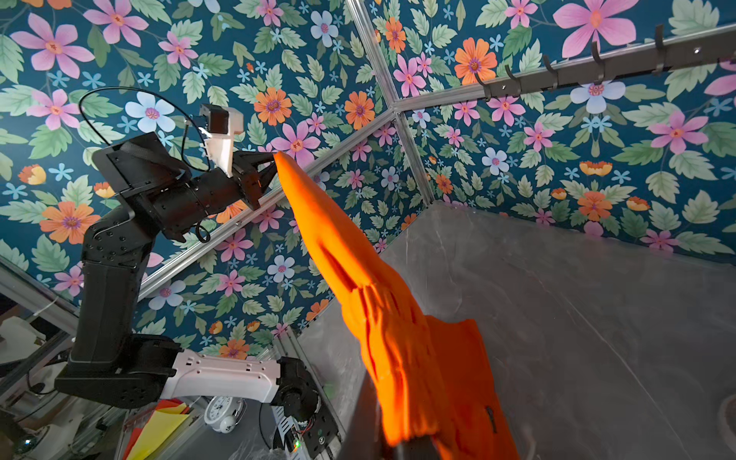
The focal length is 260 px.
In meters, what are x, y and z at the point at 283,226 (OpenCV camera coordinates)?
(-0.331, 0.013, 0.831)

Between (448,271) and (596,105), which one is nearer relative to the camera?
(596,105)

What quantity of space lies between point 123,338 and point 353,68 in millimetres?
842

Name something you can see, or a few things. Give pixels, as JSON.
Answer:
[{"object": "small dark tag", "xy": [492, 418]}]

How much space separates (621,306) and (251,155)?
0.75 meters

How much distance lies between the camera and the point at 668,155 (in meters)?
0.48

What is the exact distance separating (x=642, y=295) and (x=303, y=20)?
3.427ft

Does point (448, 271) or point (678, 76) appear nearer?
point (678, 76)

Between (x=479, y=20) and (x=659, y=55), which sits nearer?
(x=659, y=55)

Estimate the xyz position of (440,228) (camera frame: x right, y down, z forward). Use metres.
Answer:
(0.204, 0.023, 0.951)

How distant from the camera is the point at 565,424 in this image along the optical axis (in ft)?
1.40

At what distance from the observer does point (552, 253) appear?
2.226ft

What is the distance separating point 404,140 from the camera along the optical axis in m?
1.02

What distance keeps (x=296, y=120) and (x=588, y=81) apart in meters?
0.72

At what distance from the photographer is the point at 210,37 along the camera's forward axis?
0.63m

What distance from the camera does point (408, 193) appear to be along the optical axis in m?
1.11

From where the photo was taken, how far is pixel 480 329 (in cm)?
60.8

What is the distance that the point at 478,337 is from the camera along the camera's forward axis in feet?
1.88
